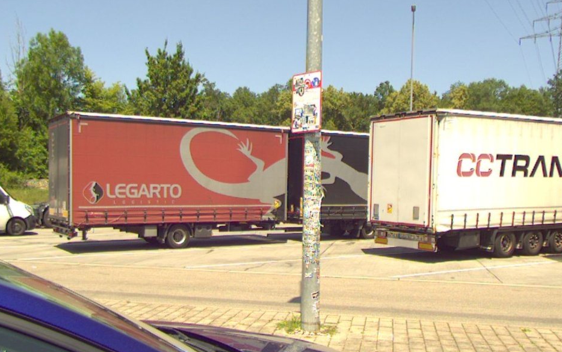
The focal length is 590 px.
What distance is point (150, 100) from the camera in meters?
43.4

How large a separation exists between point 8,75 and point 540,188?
3922cm

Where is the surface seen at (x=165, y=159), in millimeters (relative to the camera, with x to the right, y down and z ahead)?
(-3686, -492, 18650)

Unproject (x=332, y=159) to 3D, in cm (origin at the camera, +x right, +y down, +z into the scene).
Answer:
(188, -58, 2260)

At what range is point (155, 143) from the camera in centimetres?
1844

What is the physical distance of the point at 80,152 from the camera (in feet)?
56.0

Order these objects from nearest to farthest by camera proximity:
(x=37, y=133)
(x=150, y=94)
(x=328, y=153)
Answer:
(x=328, y=153) < (x=37, y=133) < (x=150, y=94)

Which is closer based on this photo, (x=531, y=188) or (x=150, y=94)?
(x=531, y=188)

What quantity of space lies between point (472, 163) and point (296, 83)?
11.7 metres

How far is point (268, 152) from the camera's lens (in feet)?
68.4

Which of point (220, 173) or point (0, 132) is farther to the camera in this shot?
point (0, 132)

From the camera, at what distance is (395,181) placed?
1717cm

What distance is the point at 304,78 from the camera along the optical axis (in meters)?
6.62

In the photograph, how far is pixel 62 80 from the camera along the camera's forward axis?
40387mm

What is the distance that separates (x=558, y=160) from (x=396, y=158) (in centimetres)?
587

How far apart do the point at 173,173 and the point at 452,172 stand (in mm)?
8367

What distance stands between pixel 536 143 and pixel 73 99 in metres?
33.0

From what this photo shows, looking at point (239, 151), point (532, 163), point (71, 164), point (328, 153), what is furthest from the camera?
point (328, 153)

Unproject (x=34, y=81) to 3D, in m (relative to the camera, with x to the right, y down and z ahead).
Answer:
(-17.37, -6.35, 40.85)

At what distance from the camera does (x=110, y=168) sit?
17576 mm

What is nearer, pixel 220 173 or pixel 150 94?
pixel 220 173

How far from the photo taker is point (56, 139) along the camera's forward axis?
57.6 feet

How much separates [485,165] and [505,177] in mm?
1036
